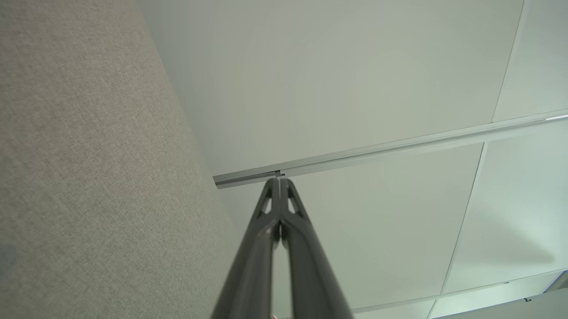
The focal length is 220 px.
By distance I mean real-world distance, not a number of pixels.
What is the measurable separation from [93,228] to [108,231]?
0.044ft

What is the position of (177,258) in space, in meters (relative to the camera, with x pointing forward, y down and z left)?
(0.250, 0.120, 0.123)

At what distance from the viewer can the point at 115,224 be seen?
17.6 cm

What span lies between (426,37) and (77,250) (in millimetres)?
659

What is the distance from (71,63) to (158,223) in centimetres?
16.3

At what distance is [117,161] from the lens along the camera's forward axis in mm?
189

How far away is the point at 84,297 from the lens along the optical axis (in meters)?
0.142

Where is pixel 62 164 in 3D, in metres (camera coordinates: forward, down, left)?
(0.143, 0.006, 0.150)

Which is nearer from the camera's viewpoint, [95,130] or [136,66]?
[95,130]

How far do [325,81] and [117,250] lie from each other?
50.4 centimetres

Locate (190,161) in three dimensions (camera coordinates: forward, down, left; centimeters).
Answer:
(33.9, 1.0, 14.4)

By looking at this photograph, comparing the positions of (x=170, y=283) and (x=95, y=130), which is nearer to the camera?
(x=95, y=130)

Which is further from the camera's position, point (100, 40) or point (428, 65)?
point (428, 65)

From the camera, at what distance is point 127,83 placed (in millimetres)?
221

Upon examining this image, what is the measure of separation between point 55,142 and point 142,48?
174 mm

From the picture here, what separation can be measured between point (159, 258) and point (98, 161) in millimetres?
113

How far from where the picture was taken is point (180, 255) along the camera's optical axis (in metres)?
0.259

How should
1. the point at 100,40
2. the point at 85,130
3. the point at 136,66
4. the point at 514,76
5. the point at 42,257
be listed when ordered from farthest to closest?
the point at 514,76 > the point at 136,66 > the point at 100,40 > the point at 85,130 > the point at 42,257

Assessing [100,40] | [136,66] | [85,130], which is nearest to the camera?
[85,130]

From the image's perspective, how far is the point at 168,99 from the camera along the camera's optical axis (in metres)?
0.303

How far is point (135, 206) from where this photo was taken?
20.2 cm

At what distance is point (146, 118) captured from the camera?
9.57 inches

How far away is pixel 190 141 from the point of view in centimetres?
34.8
